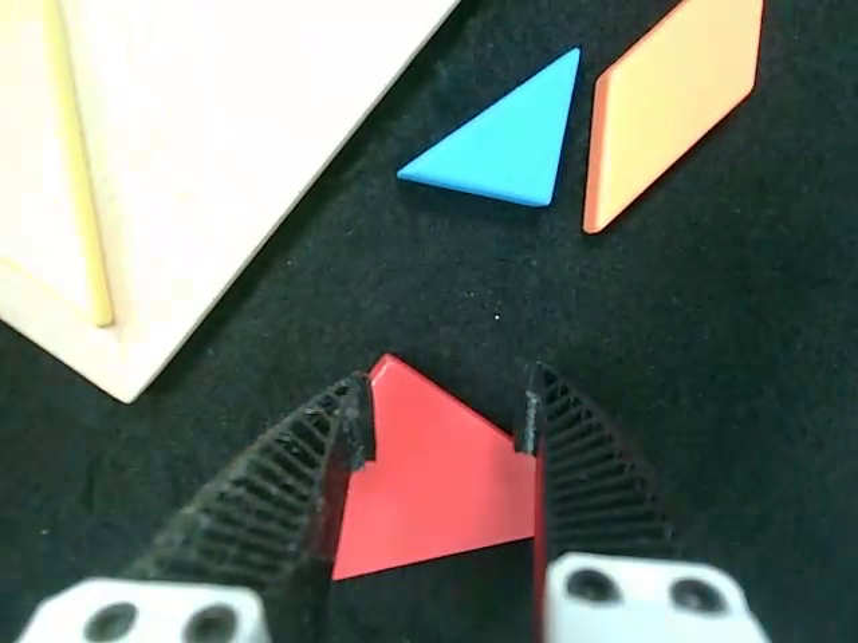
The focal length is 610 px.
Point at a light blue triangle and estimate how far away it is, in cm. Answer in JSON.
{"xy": [503, 141], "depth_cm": 13.2}
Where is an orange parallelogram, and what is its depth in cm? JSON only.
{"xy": [670, 101], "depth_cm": 13.6}
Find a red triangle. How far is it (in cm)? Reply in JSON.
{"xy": [429, 489], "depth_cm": 14.2}
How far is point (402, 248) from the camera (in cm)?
13.9
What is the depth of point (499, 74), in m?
0.14
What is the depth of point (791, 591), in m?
0.17
